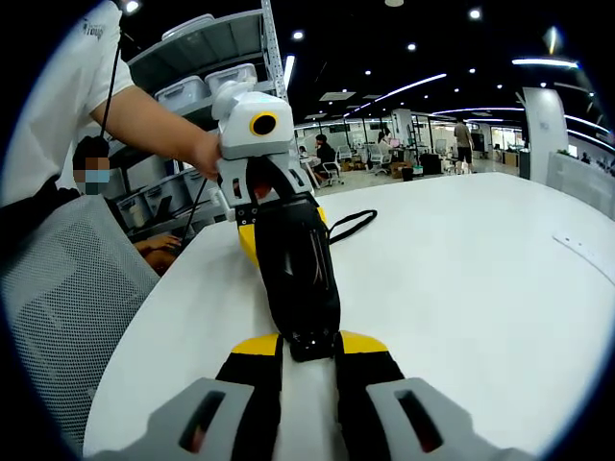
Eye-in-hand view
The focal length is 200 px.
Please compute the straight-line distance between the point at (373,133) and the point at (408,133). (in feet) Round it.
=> 3
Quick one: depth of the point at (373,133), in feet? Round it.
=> 16
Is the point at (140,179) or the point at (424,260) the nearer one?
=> point at (424,260)
